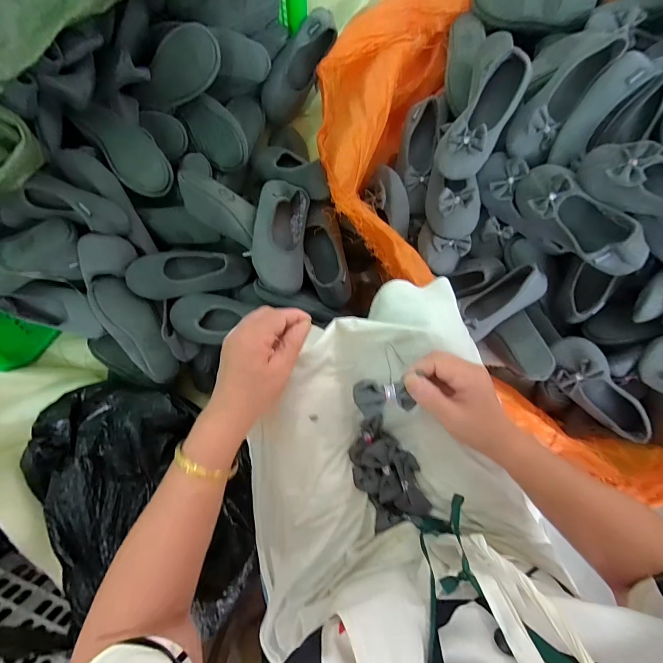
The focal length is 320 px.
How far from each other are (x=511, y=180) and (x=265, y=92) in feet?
1.88

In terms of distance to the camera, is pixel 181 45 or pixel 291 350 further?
pixel 181 45

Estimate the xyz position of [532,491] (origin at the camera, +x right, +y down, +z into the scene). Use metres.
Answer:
(0.207, 0.165, 0.333)

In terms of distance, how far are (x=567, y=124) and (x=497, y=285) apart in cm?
31.0

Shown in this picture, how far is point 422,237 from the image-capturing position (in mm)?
672

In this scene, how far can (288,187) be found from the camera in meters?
0.63

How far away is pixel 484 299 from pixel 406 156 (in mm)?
350

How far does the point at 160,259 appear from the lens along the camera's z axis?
2.131ft

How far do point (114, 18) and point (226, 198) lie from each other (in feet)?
1.53

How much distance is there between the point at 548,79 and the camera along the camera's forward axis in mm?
604

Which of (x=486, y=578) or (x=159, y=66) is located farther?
(x=159, y=66)

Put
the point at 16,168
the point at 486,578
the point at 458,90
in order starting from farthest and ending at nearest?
1. the point at 458,90
2. the point at 16,168
3. the point at 486,578

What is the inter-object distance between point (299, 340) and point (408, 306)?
0.15 metres

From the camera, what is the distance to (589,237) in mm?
576

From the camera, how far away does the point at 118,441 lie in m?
0.63

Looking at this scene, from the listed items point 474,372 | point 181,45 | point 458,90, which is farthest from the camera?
point 458,90

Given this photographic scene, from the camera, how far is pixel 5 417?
0.71 meters

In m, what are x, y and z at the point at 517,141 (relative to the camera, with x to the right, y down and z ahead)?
(0.350, -0.356, 0.607)

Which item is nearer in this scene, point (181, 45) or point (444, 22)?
point (181, 45)

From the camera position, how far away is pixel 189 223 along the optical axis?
0.65 metres

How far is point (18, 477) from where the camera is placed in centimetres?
61.7

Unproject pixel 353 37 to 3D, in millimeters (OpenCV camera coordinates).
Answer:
(47, -623, 683)

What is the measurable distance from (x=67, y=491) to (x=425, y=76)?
1.13 m
